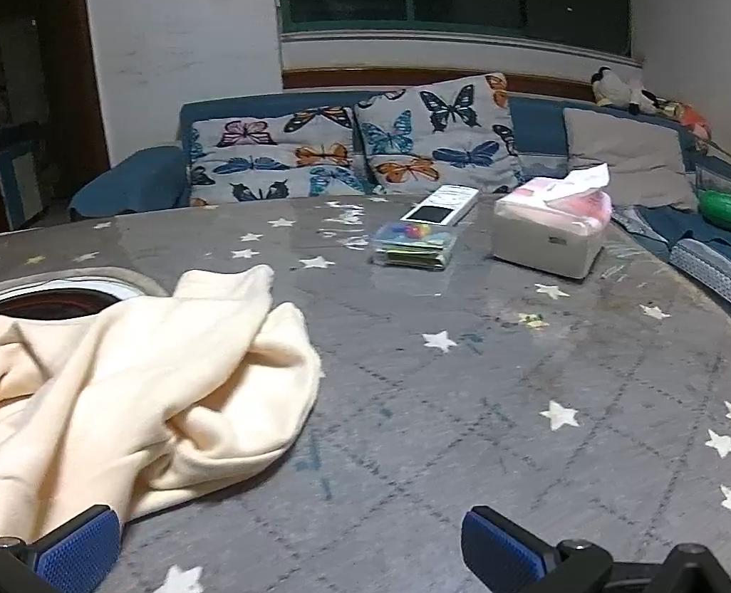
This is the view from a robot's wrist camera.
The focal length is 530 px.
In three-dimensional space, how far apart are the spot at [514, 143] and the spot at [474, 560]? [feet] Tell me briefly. They're about 7.1 feet apart.
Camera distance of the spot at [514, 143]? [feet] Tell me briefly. Roughly 6.8 feet from the viewpoint.
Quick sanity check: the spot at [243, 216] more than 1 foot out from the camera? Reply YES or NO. YES
